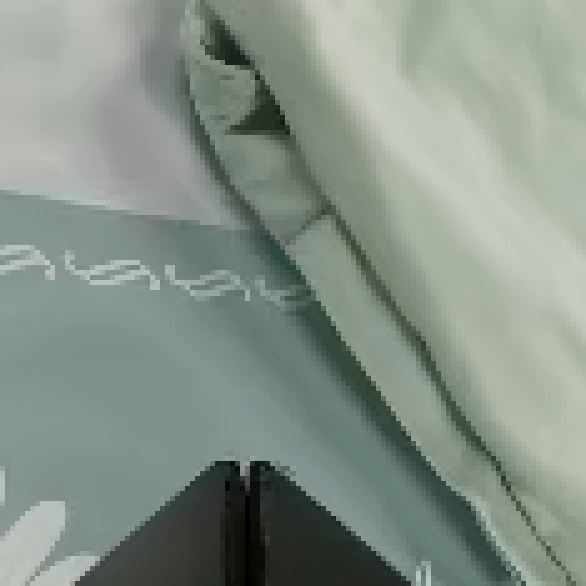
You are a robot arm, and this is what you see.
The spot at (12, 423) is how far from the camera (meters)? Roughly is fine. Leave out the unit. 0.33
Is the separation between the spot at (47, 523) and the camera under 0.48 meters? yes
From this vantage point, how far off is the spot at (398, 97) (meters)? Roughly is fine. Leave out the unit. 0.43
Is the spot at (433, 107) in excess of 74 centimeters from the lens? no
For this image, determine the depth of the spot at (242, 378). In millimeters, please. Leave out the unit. 377
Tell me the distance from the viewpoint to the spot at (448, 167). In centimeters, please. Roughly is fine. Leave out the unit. 44
